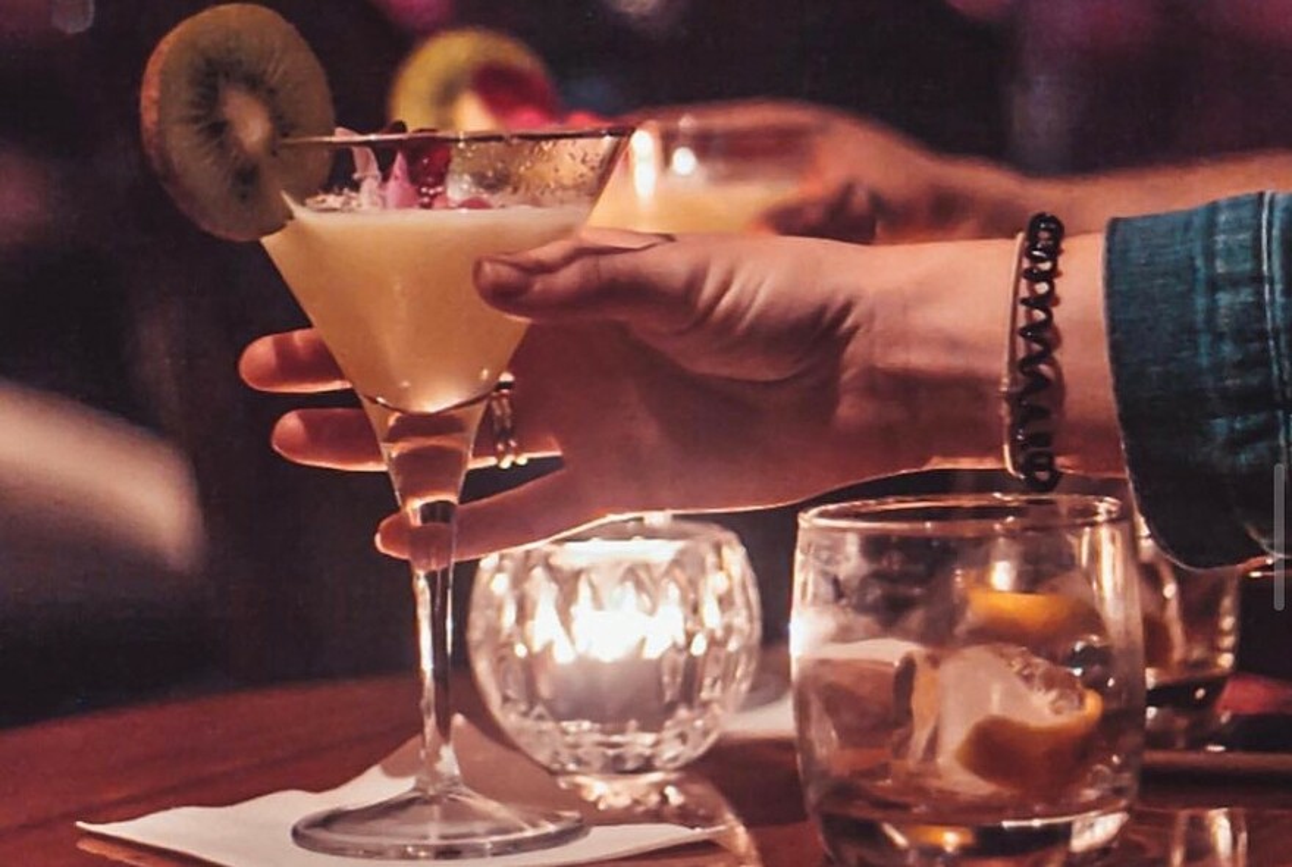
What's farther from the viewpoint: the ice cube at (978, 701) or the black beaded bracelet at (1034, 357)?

the black beaded bracelet

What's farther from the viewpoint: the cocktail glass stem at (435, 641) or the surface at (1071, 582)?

the cocktail glass stem at (435, 641)

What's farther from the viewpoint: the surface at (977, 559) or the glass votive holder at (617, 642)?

the glass votive holder at (617, 642)

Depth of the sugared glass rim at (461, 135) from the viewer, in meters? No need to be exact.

approximately 0.72 m

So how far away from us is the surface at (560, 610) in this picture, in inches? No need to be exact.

approximately 31 in

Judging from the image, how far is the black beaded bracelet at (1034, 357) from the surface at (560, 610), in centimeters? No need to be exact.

approximately 15 cm

